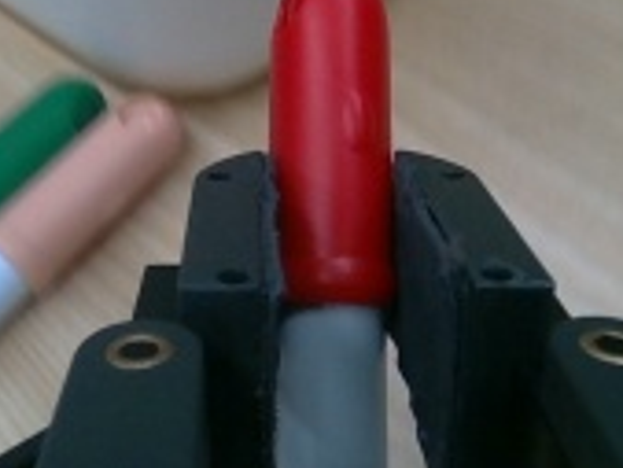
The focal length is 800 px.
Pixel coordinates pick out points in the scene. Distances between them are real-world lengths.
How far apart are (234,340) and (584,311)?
0.103 metres

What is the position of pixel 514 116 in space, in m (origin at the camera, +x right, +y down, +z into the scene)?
(0.045, -0.027, 0.183)

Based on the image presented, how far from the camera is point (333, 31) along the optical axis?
0.106 metres

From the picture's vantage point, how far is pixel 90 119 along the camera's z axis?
0.553ft

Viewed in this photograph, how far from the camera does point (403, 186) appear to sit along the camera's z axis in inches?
3.82

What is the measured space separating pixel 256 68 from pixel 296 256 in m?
0.087

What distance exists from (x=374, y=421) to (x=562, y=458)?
0.085 ft

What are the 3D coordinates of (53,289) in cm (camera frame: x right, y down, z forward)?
(-5.2, 1.1, 16.1)

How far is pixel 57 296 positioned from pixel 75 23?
5.9 centimetres

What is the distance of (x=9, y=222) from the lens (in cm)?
15.0

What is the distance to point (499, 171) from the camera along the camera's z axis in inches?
6.88

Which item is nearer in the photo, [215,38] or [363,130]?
[363,130]

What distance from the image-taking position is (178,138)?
0.167 metres

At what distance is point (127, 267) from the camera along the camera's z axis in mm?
163

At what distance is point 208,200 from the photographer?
9.2 cm

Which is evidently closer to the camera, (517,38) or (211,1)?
(211,1)

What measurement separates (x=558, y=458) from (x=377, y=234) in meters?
0.034

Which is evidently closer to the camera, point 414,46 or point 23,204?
point 23,204

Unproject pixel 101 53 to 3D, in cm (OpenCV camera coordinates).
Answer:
(-4.7, -4.0, 17.3)

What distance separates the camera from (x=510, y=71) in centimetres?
18.9

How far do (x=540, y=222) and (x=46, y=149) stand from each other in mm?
103

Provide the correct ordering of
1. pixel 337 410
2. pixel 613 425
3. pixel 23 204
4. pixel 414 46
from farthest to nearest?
pixel 414 46 → pixel 23 204 → pixel 337 410 → pixel 613 425

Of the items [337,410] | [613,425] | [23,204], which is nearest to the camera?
[613,425]
